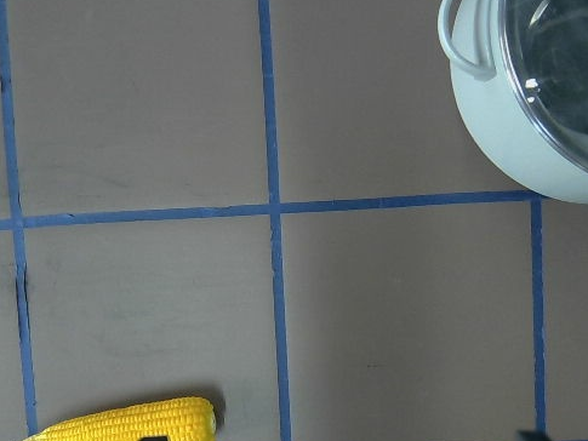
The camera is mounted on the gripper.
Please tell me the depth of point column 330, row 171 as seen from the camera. 20.3 in.
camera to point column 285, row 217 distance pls 20.4 in.
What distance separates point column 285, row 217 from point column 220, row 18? 7.5 in.
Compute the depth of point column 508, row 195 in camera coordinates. 20.2 in.
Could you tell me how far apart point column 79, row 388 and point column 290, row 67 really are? 14.1 in.
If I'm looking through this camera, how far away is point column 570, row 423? 20.3 in.
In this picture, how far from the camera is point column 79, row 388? 20.6 in.
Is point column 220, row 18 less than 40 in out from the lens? Yes.
